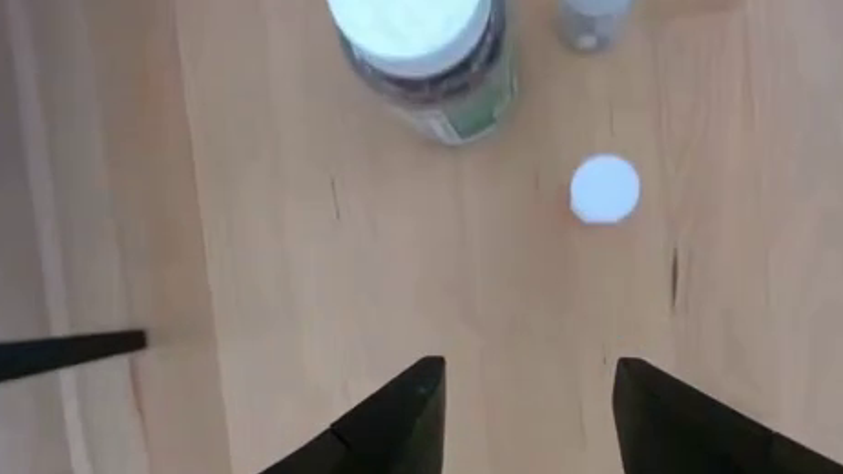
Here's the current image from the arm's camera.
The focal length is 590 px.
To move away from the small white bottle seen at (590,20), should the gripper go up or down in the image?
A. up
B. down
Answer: B
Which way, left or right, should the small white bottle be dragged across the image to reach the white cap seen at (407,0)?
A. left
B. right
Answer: A
